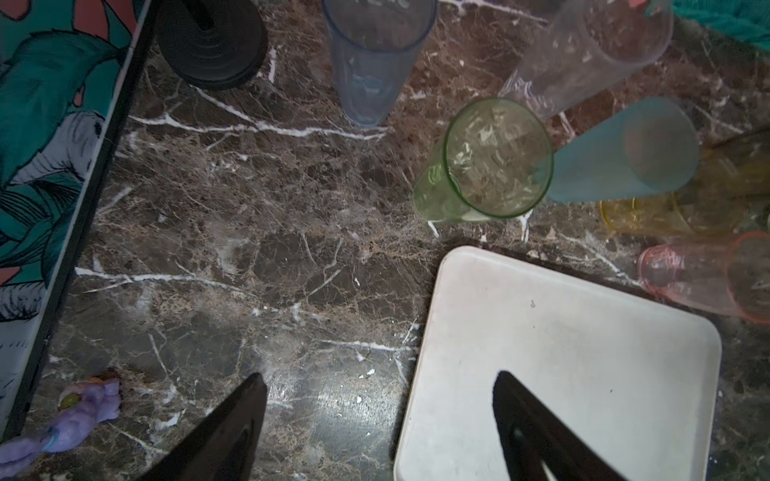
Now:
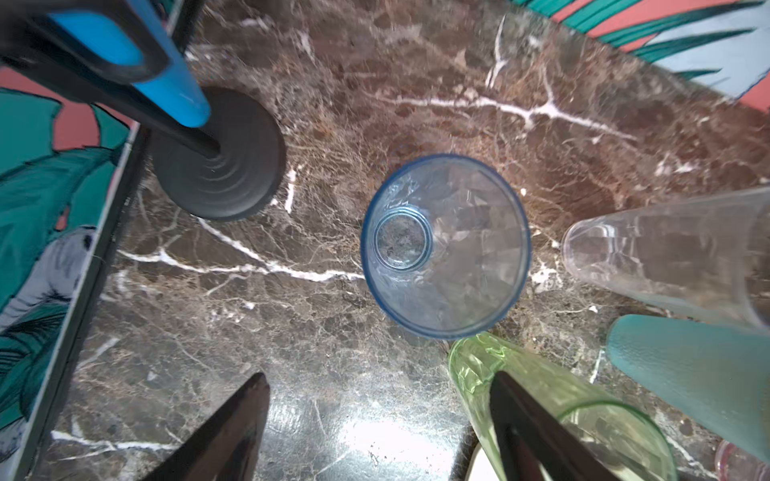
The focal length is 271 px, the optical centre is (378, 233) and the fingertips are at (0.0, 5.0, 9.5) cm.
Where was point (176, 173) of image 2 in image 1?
[177, 41]
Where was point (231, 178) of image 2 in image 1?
[222, 47]
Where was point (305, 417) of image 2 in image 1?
[296, 248]
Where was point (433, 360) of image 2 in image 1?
[400, 197]
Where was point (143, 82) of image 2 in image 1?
out of view
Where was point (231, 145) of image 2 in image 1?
[222, 21]
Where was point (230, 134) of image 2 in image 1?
[221, 12]
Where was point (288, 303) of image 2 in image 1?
[275, 155]
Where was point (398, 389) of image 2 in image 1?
[372, 221]
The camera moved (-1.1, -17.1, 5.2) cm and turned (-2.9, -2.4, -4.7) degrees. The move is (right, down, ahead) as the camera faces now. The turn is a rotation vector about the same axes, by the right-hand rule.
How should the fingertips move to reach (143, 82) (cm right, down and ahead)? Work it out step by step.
Match in image 1: out of view, so can't triangulate
Depth by eye ≈ 10.9 cm
Right of the camera ≈ -9.5 cm
Down from the camera ≈ -5.7 cm
From the fingertips = (right, down, depth) − fingertips = (-9.5, -5.7, 10.9) − (0.0, 5.0, 9.5) = (-9.5, -10.7, 1.4) cm
Between the fingers? no
